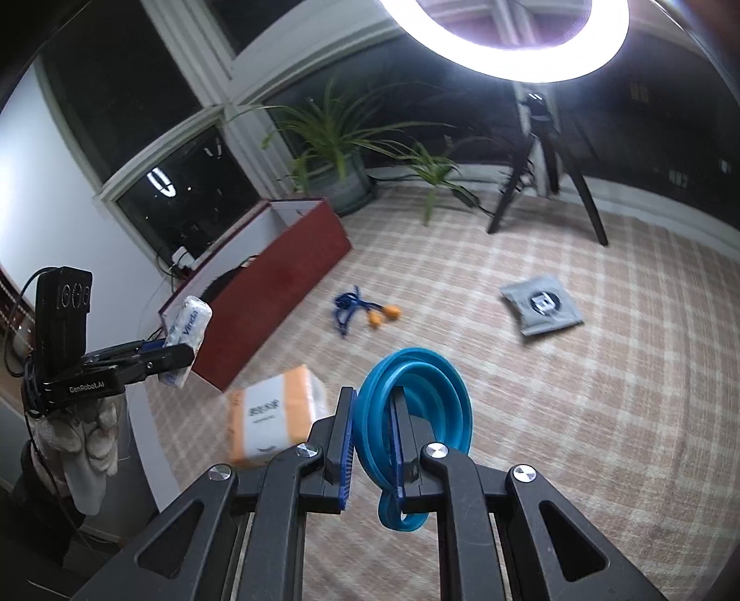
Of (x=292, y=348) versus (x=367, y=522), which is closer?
(x=367, y=522)

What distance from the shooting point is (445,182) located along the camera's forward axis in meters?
0.492

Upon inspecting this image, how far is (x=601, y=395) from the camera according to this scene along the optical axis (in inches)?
7.41

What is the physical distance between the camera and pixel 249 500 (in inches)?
2.46

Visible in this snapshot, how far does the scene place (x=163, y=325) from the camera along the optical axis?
377 mm

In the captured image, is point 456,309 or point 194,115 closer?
point 456,309

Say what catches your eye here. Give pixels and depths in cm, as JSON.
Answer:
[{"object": "funnel", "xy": [441, 398], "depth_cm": 12.4}, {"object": "sachet", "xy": [541, 305], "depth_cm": 26.4}, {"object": "Vinda pack", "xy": [187, 337], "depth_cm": 19.5}]

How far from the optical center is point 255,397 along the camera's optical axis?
0.280 m

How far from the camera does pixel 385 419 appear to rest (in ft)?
0.345

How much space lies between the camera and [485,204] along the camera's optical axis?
0.415 m

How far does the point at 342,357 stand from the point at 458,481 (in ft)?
0.901

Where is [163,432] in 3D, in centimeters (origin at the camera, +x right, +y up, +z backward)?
(-35.7, -19.1, -37.0)

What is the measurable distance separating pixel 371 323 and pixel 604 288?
0.289 m

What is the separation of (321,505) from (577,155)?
55.0 centimetres

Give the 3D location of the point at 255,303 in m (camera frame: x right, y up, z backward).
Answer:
(-0.158, 0.025, -0.371)

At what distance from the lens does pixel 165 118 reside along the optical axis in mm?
473

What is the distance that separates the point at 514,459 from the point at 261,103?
922 millimetres

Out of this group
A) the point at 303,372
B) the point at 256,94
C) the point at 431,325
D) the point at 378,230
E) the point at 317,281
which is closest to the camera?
the point at 303,372
